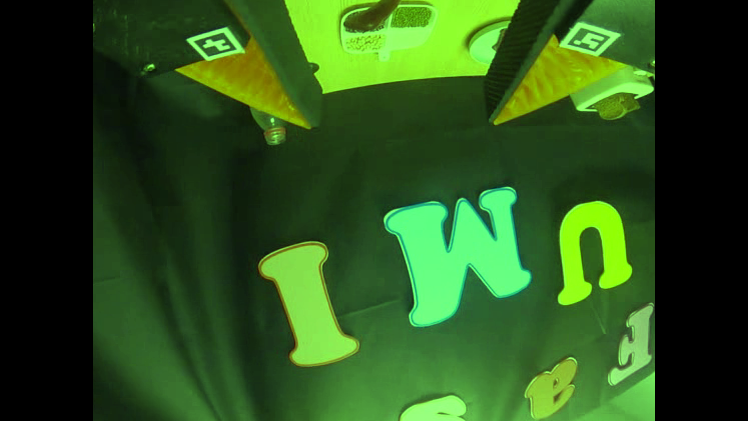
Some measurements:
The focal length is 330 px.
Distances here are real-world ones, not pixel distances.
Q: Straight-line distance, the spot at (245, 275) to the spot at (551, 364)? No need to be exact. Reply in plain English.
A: Close to 89 cm.
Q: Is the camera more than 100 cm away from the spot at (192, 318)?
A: nope
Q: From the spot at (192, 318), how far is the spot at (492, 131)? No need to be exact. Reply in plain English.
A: It comes to 84 cm.
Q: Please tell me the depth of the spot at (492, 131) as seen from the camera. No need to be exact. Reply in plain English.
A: Roughly 74 cm from the viewpoint.
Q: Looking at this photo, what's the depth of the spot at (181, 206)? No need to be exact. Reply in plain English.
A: Somewhere near 61 cm.
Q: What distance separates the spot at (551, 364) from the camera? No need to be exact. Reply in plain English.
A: The spot at (551, 364) sits about 75 cm away.
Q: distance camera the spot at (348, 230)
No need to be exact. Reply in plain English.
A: Roughly 68 cm from the viewpoint.
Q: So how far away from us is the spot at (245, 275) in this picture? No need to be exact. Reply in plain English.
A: 65 cm, roughly.
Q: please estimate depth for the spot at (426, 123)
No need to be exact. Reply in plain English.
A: Roughly 72 cm from the viewpoint.
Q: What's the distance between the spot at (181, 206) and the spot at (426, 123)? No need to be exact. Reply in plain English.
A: Straight line: 59 cm.
